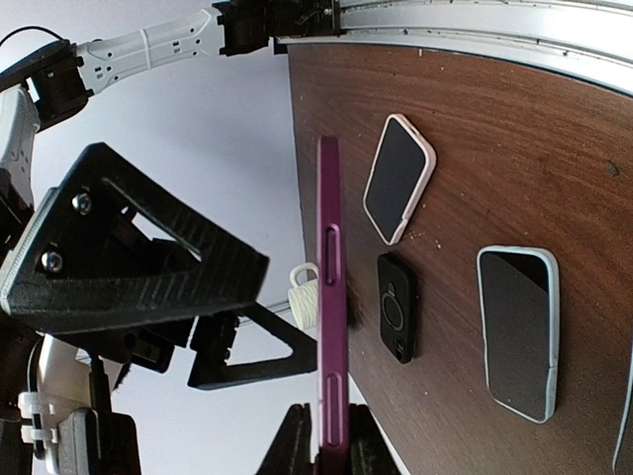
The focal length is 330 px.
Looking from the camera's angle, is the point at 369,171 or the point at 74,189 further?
the point at 369,171

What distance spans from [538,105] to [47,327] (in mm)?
268

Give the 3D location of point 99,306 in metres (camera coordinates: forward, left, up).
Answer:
(0.072, 0.059, -0.015)

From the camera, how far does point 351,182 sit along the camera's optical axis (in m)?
0.485

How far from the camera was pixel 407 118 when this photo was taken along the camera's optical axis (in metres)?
0.312

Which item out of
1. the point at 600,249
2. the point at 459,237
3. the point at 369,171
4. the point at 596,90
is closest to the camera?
the point at 596,90

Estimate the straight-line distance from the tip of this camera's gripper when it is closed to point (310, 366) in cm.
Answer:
6.8

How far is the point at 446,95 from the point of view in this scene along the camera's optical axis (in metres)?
0.251

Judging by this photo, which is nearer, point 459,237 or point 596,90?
point 596,90

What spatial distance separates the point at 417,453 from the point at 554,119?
56.0cm

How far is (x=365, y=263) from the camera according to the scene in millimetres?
514

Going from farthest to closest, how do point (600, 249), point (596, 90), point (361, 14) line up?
point (361, 14), point (600, 249), point (596, 90)

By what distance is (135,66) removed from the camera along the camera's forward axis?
327mm

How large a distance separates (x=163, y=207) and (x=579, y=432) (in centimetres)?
31.1

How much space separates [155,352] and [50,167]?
0.681 metres

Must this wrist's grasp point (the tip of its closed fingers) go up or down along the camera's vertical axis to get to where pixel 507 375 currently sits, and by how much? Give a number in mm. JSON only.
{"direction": "down", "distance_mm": 58}

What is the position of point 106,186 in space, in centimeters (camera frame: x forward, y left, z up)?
(8.8, 6.9, 1.9)

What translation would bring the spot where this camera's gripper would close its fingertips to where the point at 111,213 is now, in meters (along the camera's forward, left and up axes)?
(0.001, 0.072, 0.064)

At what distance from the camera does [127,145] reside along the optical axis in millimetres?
604

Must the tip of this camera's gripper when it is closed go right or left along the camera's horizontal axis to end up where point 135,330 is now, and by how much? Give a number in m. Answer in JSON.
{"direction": "left", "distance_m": 0.084}

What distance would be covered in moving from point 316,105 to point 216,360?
0.466 meters

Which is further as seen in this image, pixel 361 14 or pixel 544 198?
pixel 361 14

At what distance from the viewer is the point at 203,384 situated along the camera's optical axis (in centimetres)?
16.6

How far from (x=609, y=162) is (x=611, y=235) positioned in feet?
0.140

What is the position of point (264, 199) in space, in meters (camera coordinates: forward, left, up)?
(0.815, 0.152, 0.120)

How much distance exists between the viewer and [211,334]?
179mm

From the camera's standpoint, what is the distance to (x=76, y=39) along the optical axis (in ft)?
1.462
